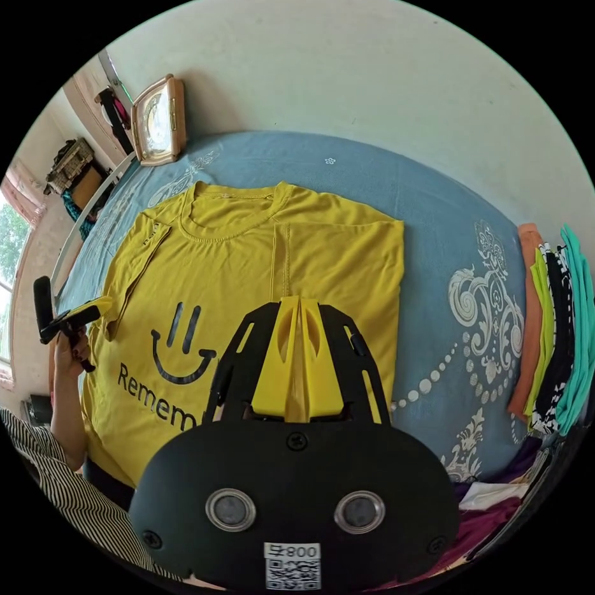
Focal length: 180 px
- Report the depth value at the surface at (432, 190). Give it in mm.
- Approx. 285 mm.
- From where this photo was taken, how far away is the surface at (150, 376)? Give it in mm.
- Approx. 236 mm.
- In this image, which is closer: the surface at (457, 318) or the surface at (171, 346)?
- The surface at (457, 318).
